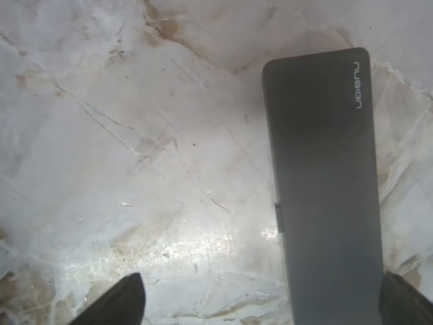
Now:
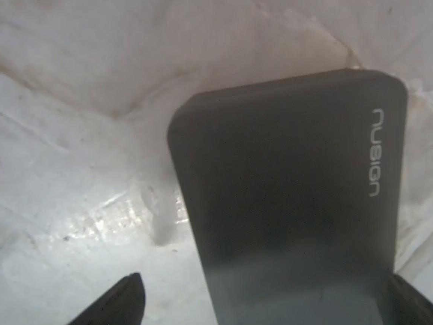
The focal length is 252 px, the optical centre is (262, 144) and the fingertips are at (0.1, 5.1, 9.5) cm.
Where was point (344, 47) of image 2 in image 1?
[349, 44]
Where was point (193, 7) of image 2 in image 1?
[278, 22]
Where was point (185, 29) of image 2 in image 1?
[273, 32]
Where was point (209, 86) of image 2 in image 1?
[281, 56]
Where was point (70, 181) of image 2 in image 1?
[205, 108]
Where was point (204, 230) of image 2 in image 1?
[274, 122]
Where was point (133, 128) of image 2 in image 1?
[242, 80]
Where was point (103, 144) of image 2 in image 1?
[225, 87]
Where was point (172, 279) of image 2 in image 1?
[248, 181]
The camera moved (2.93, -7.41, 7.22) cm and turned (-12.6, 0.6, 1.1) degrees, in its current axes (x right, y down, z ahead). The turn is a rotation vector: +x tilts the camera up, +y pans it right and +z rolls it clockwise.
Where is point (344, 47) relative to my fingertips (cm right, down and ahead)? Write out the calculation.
Same point in image 1: (349, 44)
Lens distortion: small, but non-square pixels can throw off triangulation
Depth by eye ~ 9.0 cm
Right of the camera ~ 3.0 cm
Down from the camera ~ -3.3 cm
From the fingertips = (right, down, depth) - fingertips = (3.0, -3.3, 9.0) - (0.1, 5.1, 9.5) = (2.9, -8.4, -0.5) cm
If I closed now, would that point be between the fingertips? no
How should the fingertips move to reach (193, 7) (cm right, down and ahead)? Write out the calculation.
Same point in image 1: (278, 22)
Lens distortion: small
With the camera's turn undone = (278, 22) rotated by (12.6, -0.6, -1.1) degrees = (274, -56)
Disparity in x = 274 - 193 = 81 px
Pixels from centre = 274 - 262 = 12 px
Depth = (focal length * move right - pixels from centre * move ahead) / disparity = (252 * 2.93 - 12 * 7.22) / 81 = (738.36 - 86.64) / 81 = 651.72 / 81 = 8.0 cm
Right of the camera ~ -2.2 cm
Down from the camera ~ -4.1 cm
From the fingertips = (right, down, depth) - fingertips = (-2.2, -4.1, 8.0) - (0.1, 5.1, 9.5) = (-2.3, -9.2, -1.5) cm
If I closed now, would that point be between the fingertips? no
